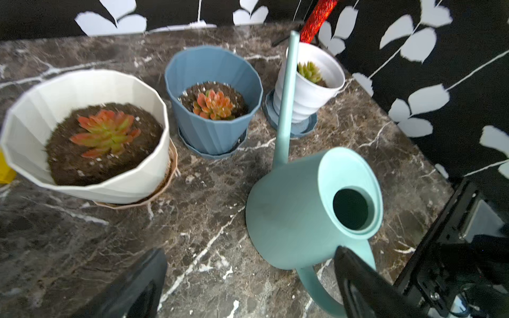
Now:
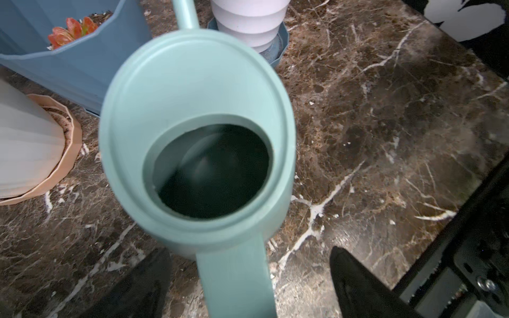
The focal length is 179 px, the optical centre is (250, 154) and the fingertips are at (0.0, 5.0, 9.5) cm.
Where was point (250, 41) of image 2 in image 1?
[297, 117]
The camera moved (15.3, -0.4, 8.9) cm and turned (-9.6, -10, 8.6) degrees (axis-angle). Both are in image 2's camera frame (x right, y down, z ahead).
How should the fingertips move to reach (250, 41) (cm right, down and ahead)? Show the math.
Same point in image 1: (297, 117)
Lens distortion: small
With the camera's turn undone = (297, 117) rotated by (9.6, 10, -8.6) degrees = (327, 71)
Disparity in x = 327 - 250 = 77 px
Pixels from centre = 327 - 250 = 77 px
Depth = (focal length * move right - pixels from centre * move ahead) / disparity = (179 * 15.3 - 77 * 8.9) / 77 = (2738.7 - 685.3) / 77 = 2053.4 / 77 = 26.7 cm
Right of the camera ~ 0.0 cm
Down from the camera ~ -15.7 cm
From the fingertips = (right, down, depth) - fingertips = (0.0, -15.7, 26.7) - (0.0, 5.0, 9.5) = (0.0, -20.7, 17.2) cm
Between the fingers? no
